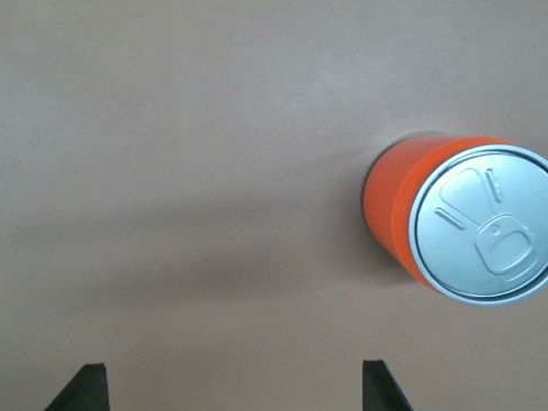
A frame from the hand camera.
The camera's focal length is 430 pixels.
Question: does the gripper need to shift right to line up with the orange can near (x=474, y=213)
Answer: Yes

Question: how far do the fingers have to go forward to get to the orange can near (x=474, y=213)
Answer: About 267 millimeters

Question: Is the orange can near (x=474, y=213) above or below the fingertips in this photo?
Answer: Above

